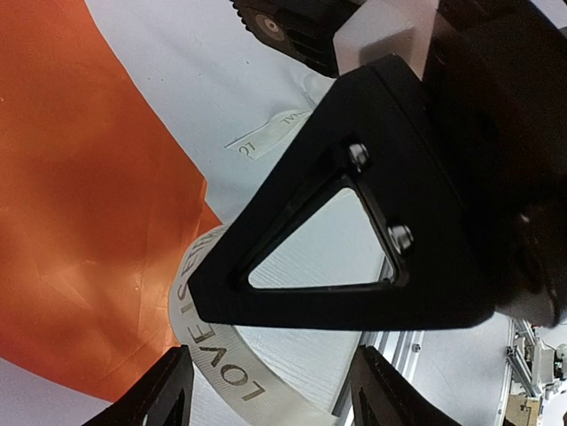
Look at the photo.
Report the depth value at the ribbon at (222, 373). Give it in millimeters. The camera is 87 millimeters from the ribbon at (222, 373).
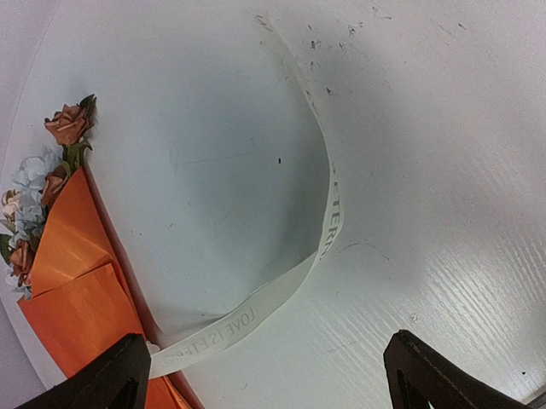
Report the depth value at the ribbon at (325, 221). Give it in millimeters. The camera is 177 millimeters from the ribbon at (325, 221).
